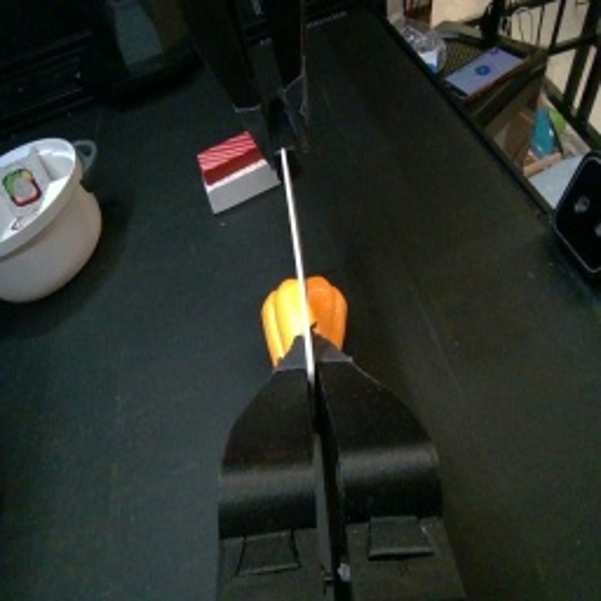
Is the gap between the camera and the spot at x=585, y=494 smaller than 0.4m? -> Yes.
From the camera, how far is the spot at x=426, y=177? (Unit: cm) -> 34.9cm.
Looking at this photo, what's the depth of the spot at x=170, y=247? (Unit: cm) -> 36.0cm.
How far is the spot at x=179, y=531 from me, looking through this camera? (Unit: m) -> 0.220m.
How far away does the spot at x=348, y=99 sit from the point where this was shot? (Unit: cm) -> 45.4cm.
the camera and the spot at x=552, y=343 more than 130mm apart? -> Yes.
